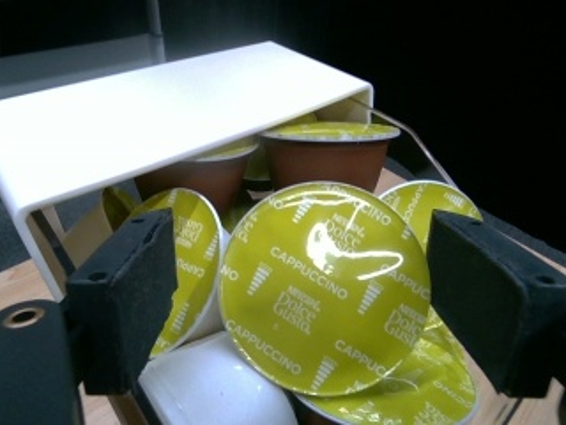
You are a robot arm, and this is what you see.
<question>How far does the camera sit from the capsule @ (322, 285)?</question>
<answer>3.8 in</answer>
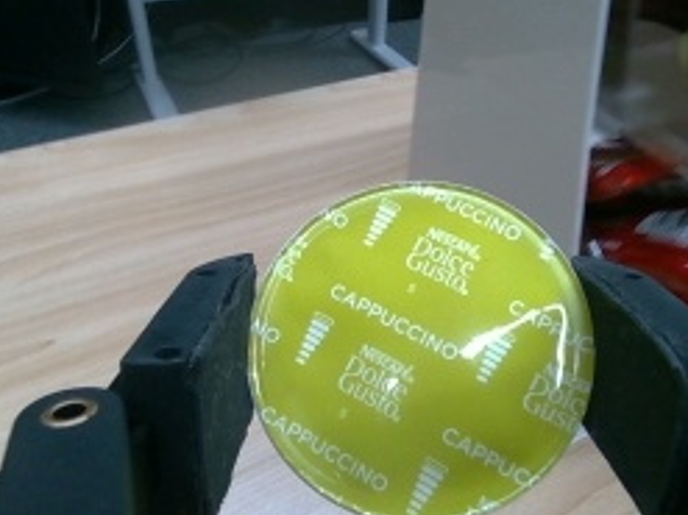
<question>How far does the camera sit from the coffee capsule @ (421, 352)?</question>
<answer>3.3 in</answer>
